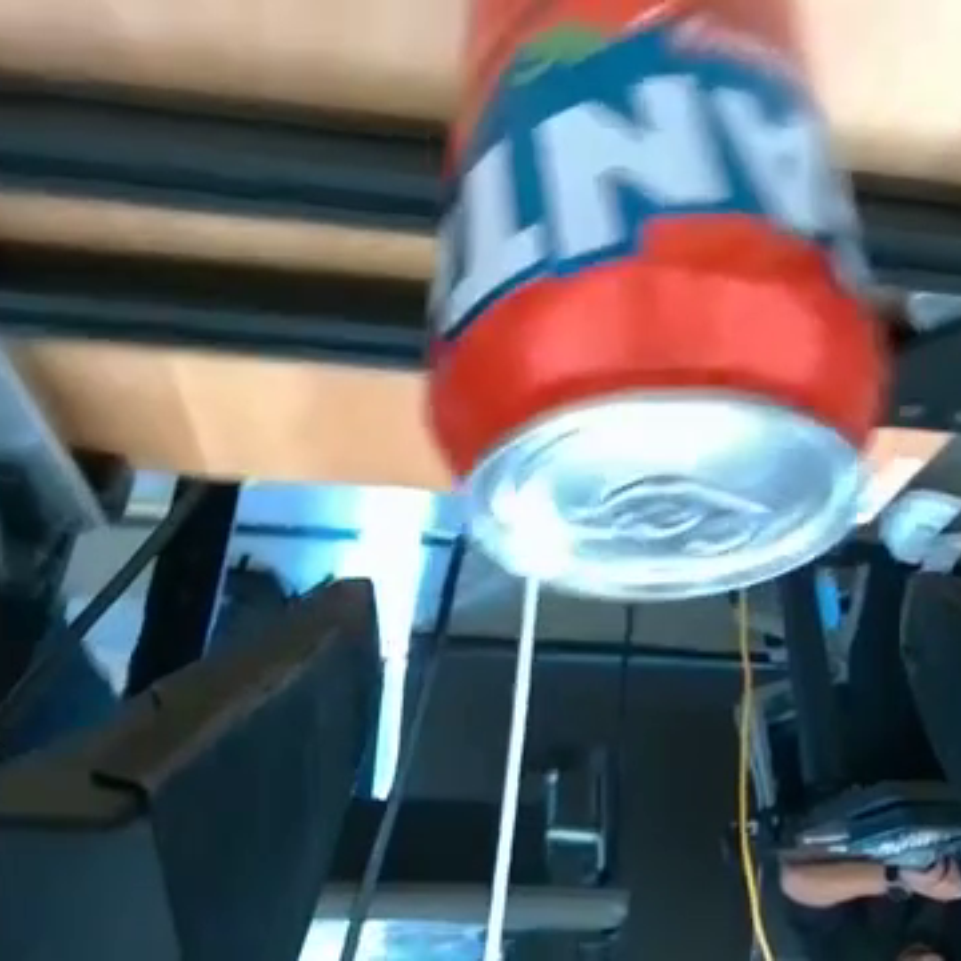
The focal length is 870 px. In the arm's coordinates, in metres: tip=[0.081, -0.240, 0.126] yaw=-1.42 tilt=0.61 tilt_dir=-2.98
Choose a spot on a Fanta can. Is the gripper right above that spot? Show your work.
Fanta can: at (655, 318)
Going straight down, the gripper lands at: (618, 503)
Gap right in the image ≈ 0.003 m
Gap up in the image ≈ 0.026 m
Image right, in the arm's axes = (cos(yaw), sin(yaw)) = (cos(-1.42), sin(-1.42)) = (0.150, -0.989)
Image up, in the arm's axes = (-sin(yaw), cos(yaw)) = (0.989, 0.150)
Move = gap right * image right + gap up * image up = 0.003 * (0.150, -0.989) + 0.026 * (0.989, 0.150) = (0.026, 0.001) m
Target = tip + move = (0.081, -0.240) + (0.026, 0.001) = (0.107, -0.239) m
Distance to move = sqrt(0.026^2 + 0.001^2) = 0.026 m
Lined up (within 0.02 m)? 0.026 >= 0.02, so no
